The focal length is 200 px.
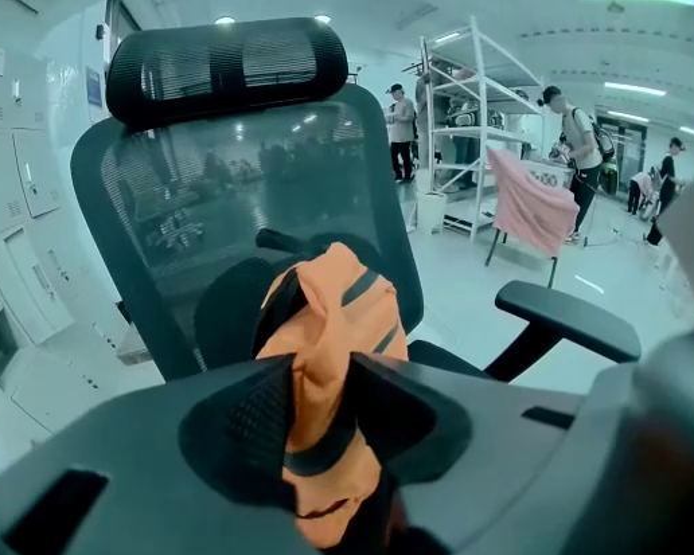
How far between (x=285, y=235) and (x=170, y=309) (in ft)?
0.60

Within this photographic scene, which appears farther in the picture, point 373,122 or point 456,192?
point 456,192

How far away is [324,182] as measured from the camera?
29.2 centimetres

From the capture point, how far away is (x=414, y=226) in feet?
6.85

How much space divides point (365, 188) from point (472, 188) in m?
2.79

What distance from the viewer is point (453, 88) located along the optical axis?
129.6 cm

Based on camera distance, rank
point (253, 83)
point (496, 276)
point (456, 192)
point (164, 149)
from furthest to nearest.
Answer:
point (456, 192) → point (496, 276) → point (253, 83) → point (164, 149)

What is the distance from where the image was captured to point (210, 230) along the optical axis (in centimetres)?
22.2

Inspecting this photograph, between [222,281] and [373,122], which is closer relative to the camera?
[222,281]

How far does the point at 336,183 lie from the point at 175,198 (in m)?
0.23

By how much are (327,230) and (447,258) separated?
155.8cm

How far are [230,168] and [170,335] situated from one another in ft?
0.77

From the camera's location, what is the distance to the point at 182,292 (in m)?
0.21

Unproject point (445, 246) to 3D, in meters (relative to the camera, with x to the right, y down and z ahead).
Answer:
(0.899, -0.267, 1.766)

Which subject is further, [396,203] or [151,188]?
[396,203]

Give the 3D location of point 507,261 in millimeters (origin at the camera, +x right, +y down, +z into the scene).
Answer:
(1341, -108, 1494)

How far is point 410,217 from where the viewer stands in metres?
2.04

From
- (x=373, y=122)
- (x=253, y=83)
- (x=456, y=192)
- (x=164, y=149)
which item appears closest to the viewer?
(x=164, y=149)

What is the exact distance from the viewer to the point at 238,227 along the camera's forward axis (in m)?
0.24

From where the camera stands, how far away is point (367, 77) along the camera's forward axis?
4123 millimetres

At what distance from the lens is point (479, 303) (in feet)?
3.84

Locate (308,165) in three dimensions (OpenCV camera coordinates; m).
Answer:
(-0.055, -0.168, 0.275)

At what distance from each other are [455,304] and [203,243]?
1.29m
